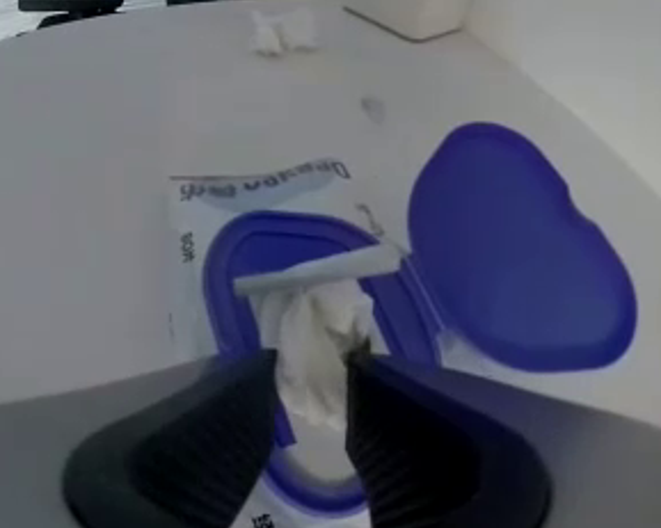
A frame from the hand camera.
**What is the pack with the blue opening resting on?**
A white table

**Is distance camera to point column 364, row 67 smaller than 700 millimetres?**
yes

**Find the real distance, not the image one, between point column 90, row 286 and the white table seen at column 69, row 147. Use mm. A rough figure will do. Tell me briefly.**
128 millimetres

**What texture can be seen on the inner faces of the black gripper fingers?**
They have a ribbed texture with parallel ridges.

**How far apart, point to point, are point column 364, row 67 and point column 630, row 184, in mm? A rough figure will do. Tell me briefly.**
Close to 311 millimetres.

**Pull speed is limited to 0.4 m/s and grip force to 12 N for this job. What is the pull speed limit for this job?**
The pull speed limit is 0.4 m/s.

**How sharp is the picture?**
Soft and somewhat blurry

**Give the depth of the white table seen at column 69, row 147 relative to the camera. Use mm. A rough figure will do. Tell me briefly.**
About 216 millimetres.

